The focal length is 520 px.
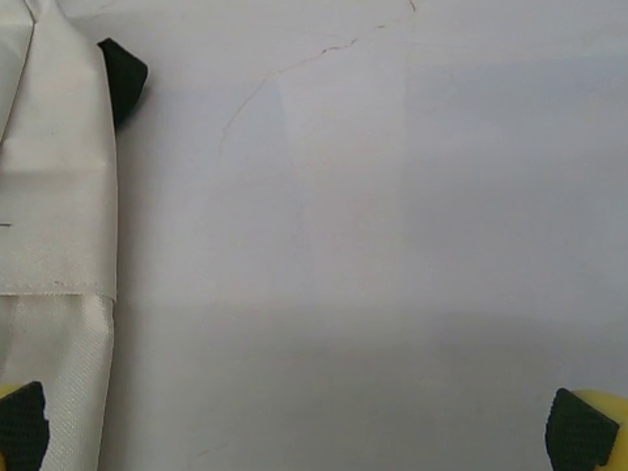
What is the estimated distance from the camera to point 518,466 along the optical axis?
150mm

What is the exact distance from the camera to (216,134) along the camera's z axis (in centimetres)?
25.7

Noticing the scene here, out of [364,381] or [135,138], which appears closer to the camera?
[364,381]

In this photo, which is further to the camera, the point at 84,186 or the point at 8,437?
the point at 84,186

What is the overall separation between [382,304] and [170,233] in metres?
0.095

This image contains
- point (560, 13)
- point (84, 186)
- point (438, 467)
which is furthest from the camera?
point (560, 13)

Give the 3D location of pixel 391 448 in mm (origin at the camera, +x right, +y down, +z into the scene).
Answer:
(23, 64, 156)

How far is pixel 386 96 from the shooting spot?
0.855ft

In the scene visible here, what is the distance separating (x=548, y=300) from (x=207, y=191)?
0.478 ft

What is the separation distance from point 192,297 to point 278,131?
0.323ft

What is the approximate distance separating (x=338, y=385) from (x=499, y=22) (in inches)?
8.96

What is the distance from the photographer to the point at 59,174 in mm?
210

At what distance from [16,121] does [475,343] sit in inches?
8.47

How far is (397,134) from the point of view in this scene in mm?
242

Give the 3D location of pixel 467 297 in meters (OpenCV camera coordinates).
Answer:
(0.054, 0.022, 0.185)

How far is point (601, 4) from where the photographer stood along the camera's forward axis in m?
0.290

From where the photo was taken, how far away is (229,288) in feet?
0.649

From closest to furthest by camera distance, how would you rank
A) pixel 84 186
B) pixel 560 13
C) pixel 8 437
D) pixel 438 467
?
pixel 8 437, pixel 438 467, pixel 84 186, pixel 560 13

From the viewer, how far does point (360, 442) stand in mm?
158

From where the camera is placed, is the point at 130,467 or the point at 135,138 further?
the point at 135,138

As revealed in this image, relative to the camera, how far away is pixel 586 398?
0.289ft

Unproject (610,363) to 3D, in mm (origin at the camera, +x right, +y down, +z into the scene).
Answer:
(93, 40, 165)

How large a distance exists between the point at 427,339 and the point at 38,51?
0.230m
